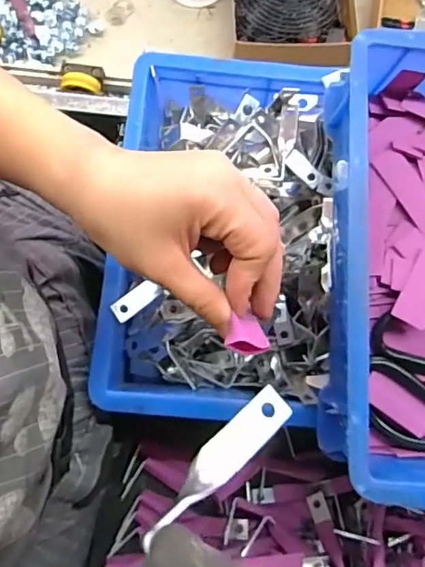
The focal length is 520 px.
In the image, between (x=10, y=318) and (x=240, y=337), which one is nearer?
(x=240, y=337)

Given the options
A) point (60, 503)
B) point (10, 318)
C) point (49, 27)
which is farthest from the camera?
point (49, 27)

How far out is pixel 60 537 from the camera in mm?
440

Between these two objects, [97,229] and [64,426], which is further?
[64,426]

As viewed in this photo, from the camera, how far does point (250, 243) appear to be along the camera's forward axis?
0.810 feet

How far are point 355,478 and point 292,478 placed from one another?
24.2cm

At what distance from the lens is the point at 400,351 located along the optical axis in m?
0.370

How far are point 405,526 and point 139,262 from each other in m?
0.397

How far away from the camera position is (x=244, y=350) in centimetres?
25.0

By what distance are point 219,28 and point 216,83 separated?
291 mm

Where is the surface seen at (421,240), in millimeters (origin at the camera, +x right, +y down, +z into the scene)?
(150, -32, 374)

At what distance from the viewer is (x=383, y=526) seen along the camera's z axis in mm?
517

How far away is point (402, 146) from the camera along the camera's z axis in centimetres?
38.2

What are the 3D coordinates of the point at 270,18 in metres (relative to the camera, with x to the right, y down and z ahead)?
(0.078, -0.352, 0.642)

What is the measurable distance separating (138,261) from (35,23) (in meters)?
0.574

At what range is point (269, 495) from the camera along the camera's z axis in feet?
1.787

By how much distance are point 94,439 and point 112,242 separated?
0.738 ft

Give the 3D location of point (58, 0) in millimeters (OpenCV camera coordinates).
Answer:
(-215, -394, 667)

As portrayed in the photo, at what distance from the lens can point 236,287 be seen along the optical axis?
0.859 ft

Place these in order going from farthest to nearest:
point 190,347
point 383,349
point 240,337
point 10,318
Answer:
point 190,347, point 383,349, point 10,318, point 240,337

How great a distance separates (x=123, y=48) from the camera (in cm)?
67.3

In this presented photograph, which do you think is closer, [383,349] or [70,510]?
[383,349]

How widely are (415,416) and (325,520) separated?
19.2cm
